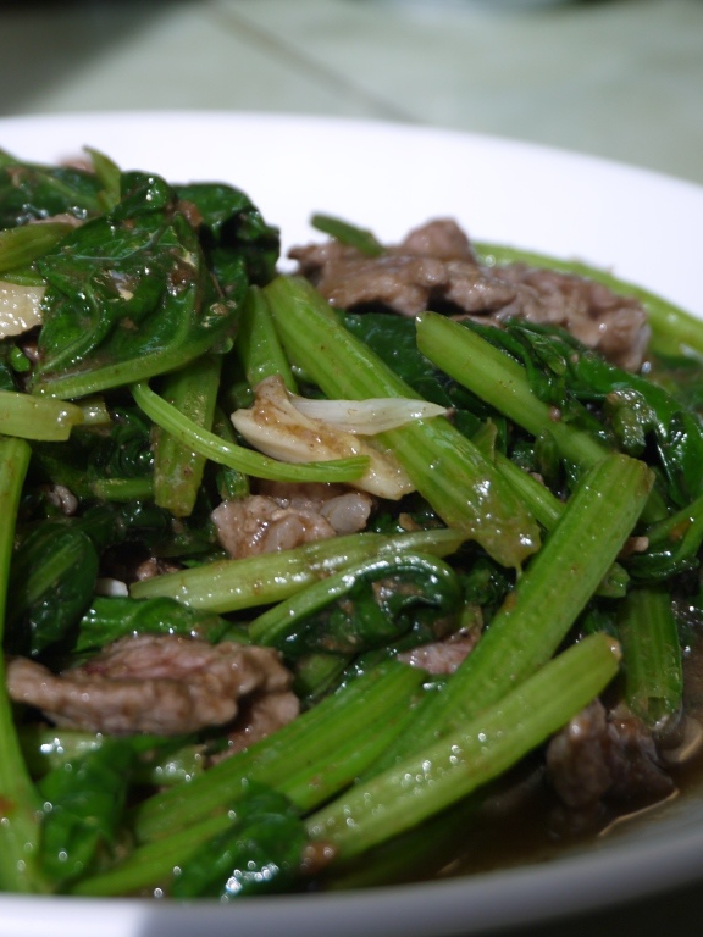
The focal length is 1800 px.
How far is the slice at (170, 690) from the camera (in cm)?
20.9
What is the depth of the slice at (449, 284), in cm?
31.3
